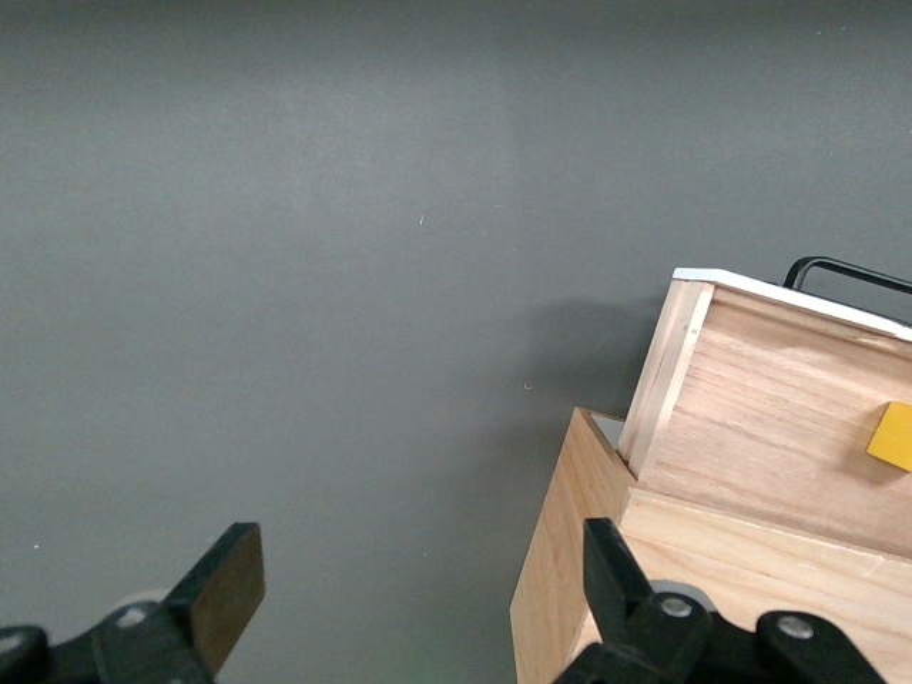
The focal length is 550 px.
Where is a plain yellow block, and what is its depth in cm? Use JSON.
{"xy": [891, 442], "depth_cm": 44.7}
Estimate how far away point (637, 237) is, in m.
0.556
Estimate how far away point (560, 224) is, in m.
0.554
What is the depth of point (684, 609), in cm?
10.4
